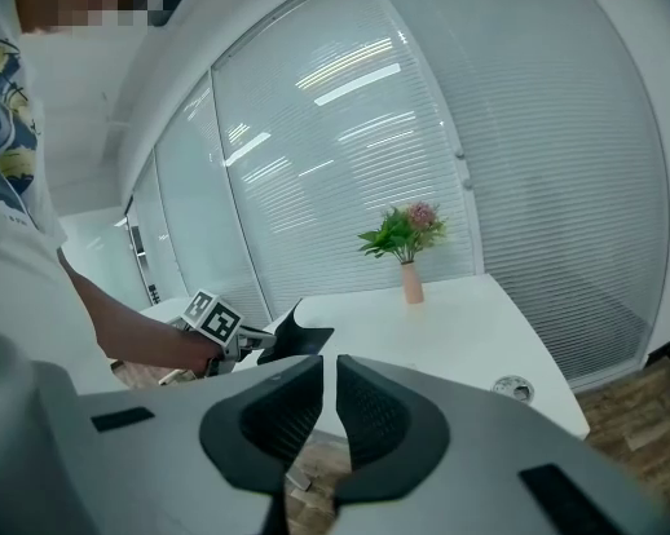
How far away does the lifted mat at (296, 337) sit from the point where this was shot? 58.6cm.
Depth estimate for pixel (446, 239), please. 65.9cm.
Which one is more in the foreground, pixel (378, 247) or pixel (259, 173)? Pixel (378, 247).
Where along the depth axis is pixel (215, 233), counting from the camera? 120.9cm.
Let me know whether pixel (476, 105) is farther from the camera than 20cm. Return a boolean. True
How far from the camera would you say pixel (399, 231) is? 52.1cm.
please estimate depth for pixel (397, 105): 58.1cm.
